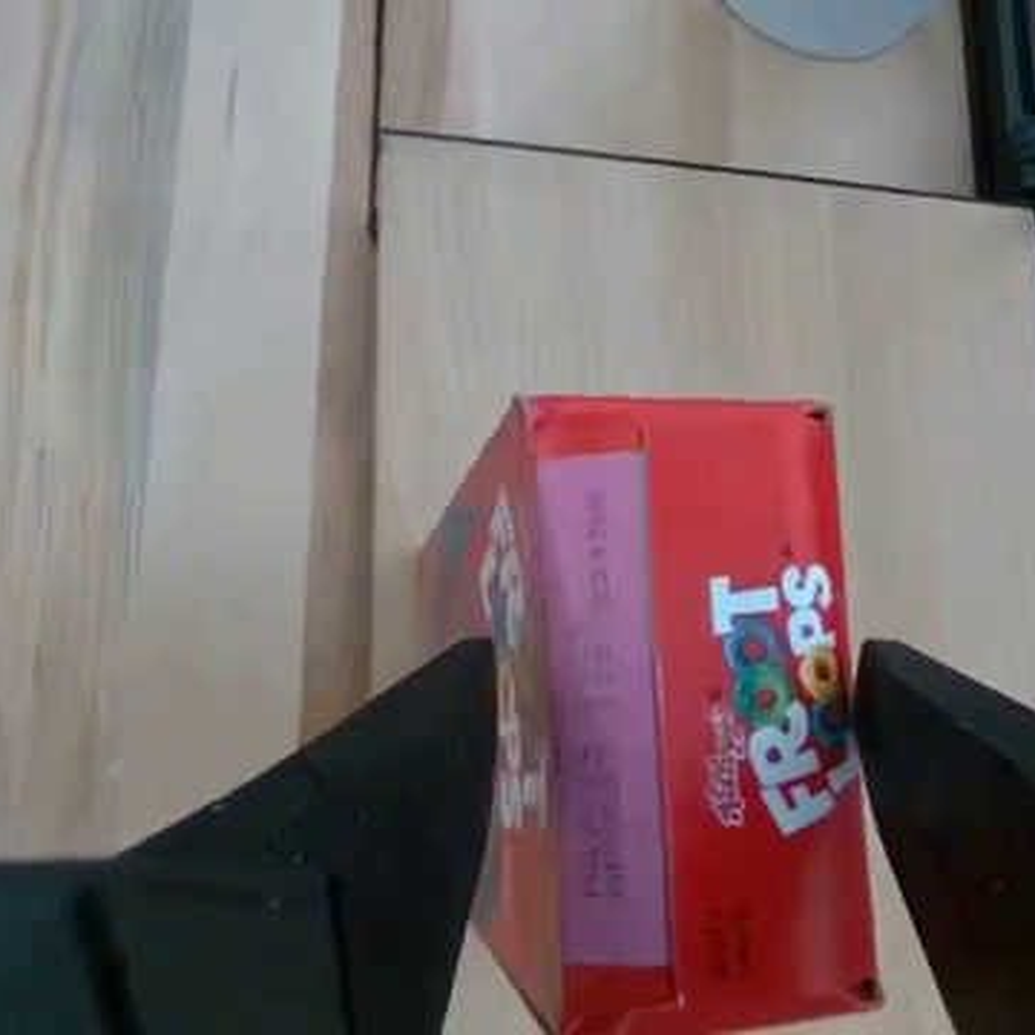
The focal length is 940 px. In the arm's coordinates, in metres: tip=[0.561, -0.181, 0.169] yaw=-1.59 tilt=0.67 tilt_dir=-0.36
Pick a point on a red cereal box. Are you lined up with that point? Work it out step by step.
Red cereal box: at (656, 717)
Going straight down, the gripper lands at: (680, 681)
Offset right in the picture ≈ -0.007 m
Offset up in the picture ≈ -0.005 m
Picture right, in the arm's axes = (cos(yaw), sin(yaw)) = (cos(-1.59), sin(-1.59)) = (-0.019, -1.000)
Picture up, in the arm's axes = (-sin(yaw), cos(yaw)) = (1.000, -0.019)
Move = offset right × picture right + offset up × picture up = -0.007 × (-0.019, -1.000) + (-0.005) × (1.000, -0.019) = (-0.005, 0.007) m
Goal = tip + move = (0.561, -0.181) + (-0.005, 0.007) = (0.556, -0.174) m
Distance to move = √((-0.005)² + 0.007²) = 0.009 m
Lined up (within 0.02 m)? 0.009 < 0.02, so yes
